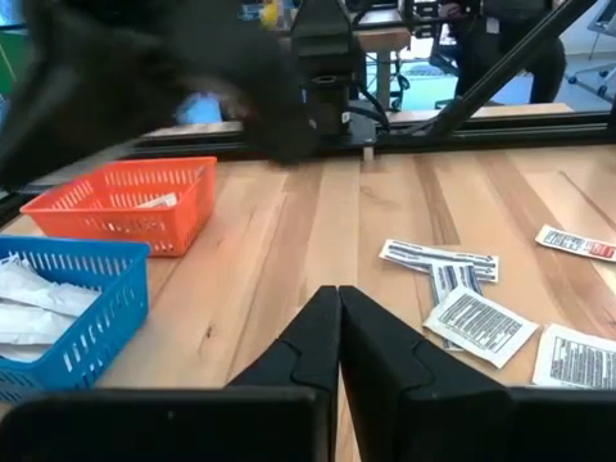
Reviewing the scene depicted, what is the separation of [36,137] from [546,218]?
0.397 metres

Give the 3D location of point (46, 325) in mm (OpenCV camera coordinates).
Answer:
(-173, 62, 269)

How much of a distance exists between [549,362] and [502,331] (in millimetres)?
32

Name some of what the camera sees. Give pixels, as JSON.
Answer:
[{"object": "orange tray", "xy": [132, 203]}]

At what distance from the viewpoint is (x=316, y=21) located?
1.555 ft

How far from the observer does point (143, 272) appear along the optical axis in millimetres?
295

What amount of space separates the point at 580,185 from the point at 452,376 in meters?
0.464

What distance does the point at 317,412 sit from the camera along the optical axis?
0.035 metres

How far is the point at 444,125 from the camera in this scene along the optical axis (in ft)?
1.765

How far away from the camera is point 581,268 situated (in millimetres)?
321

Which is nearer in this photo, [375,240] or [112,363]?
[112,363]

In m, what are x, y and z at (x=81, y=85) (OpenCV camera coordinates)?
(-0.087, -0.056, 0.158)

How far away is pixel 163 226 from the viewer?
14.25 inches

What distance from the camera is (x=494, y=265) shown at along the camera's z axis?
1.086ft

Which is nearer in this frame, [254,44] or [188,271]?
[254,44]

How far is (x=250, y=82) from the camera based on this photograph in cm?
13.7

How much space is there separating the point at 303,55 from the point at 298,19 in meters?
0.038

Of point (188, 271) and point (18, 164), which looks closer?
point (18, 164)
